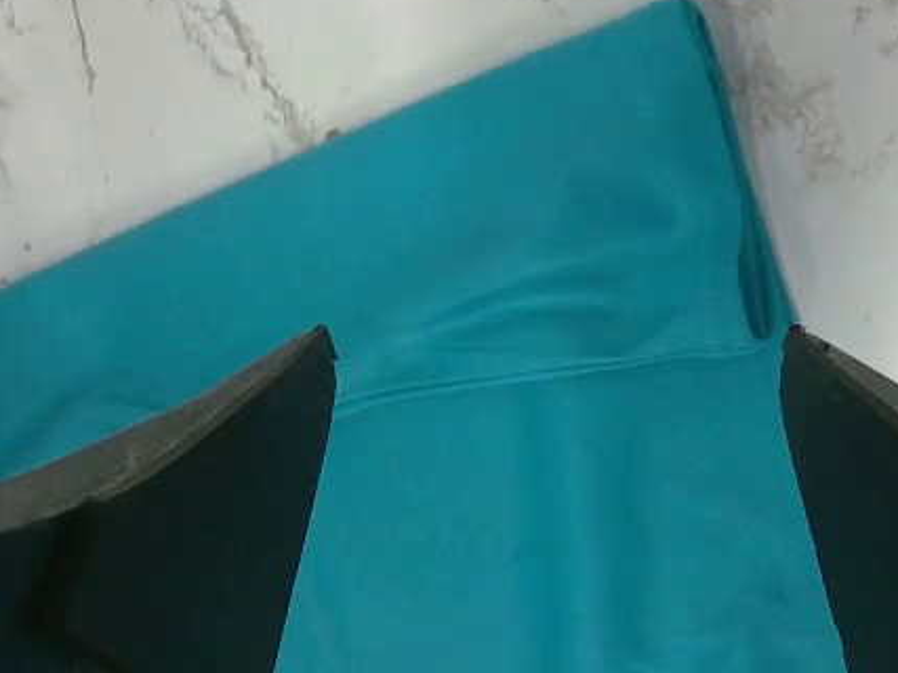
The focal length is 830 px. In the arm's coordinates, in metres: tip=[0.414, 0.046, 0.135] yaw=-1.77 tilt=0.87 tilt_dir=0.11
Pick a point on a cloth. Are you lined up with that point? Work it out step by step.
Cloth: pixel (558, 547)
Where the gripper would land if it went straight down: (680, 288)
Offset right in the image ≈ -0.043 m
Offset up in the image ≈ -0.091 m
Image right, in the arm's axes = (cos(yaw), sin(yaw)) = (cos(-1.77), sin(-1.77)) = (-0.198, -0.980)
Image up, in the arm's axes = (-sin(yaw), cos(yaw)) = (0.980, -0.198)
Move = offset right × image right + offset up × image up = -0.043 × (-0.198, -0.980) + (-0.091) × (0.980, -0.198) = (-0.081, 0.060) m
New position = tip + move = (0.414, 0.046) + (-0.081, 0.060) = (0.333, 0.106) m
Length of the move = √((-0.081)² + 0.060²) = 0.101 m
Lined up (within 0.02 m)? 0.101 ≥ 0.02, so no
